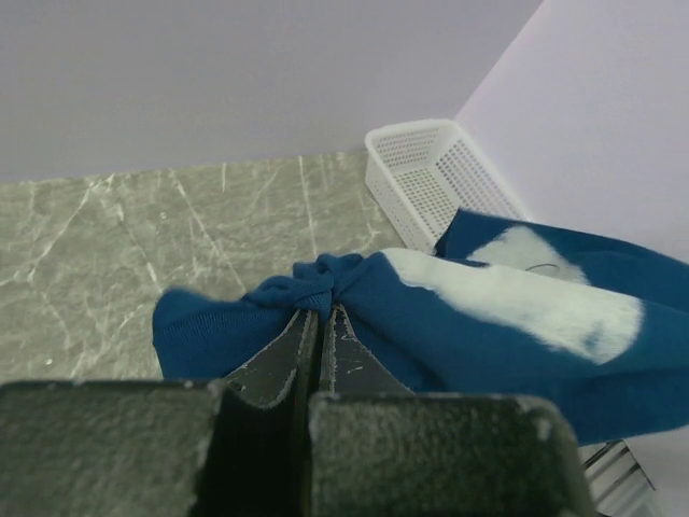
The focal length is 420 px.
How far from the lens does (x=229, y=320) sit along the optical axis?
14.3cm

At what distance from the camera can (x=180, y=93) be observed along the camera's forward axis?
1.921 ft

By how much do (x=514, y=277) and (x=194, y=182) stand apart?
0.631m

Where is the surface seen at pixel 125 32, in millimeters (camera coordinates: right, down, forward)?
(-252, -265, 483)

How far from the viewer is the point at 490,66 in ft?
2.699

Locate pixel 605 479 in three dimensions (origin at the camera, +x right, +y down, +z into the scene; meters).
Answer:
(0.448, 0.373, 0.711)

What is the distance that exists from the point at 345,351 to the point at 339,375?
14mm

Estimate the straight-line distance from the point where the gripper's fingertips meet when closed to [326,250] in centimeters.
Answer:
58.3

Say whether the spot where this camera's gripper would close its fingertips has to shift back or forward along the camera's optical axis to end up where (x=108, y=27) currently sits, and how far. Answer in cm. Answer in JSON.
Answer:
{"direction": "forward", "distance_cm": 32.1}

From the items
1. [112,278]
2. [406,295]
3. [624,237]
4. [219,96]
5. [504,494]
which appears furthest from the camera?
[624,237]

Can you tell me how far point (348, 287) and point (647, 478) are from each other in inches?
35.17

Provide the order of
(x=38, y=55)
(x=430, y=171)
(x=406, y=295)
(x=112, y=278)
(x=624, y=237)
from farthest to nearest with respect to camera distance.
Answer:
(x=430, y=171)
(x=624, y=237)
(x=112, y=278)
(x=38, y=55)
(x=406, y=295)

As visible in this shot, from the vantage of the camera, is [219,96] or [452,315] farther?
[219,96]

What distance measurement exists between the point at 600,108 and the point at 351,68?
0.413m

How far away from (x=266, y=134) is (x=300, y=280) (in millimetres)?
641

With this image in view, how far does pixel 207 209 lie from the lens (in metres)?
0.684

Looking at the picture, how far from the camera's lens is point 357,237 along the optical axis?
0.770 meters

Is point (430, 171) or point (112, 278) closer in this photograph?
point (112, 278)

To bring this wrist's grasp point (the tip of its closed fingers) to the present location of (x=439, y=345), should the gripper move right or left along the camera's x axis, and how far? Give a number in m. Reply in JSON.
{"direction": "right", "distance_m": 0.040}

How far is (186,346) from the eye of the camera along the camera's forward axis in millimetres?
143

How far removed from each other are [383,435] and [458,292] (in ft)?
0.453

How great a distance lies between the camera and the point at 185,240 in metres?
0.642

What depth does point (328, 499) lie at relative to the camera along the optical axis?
29 millimetres

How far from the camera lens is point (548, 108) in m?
0.755

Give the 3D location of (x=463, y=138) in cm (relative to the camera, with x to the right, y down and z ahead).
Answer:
(25.3, -25.8, 88.2)

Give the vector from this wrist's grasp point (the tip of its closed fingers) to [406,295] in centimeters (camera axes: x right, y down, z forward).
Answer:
(2.9, -0.5, 0.6)

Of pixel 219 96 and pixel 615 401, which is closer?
pixel 615 401
